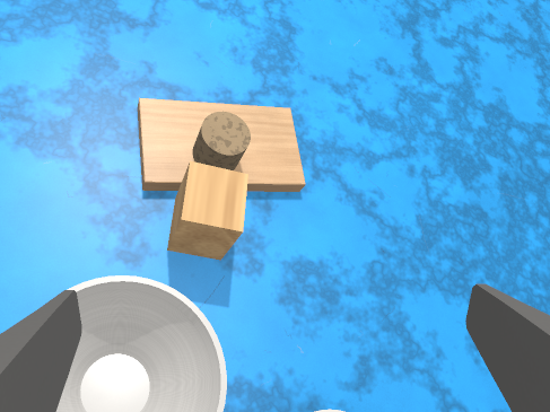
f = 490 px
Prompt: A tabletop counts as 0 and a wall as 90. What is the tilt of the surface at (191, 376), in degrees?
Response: 55 degrees.

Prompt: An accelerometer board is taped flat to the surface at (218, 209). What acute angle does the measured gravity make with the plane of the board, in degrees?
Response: 90 degrees.

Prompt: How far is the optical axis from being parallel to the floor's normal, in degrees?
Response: 33 degrees.

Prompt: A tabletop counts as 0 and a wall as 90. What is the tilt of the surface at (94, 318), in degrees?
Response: 55 degrees.

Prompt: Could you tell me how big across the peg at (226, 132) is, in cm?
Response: 3.1 cm.

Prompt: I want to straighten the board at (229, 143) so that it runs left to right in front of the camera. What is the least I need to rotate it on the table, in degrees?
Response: 10 degrees.

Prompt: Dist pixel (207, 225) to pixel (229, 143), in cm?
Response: 6.2 cm.

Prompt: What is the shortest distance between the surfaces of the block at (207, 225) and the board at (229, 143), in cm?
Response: 0.5 cm.

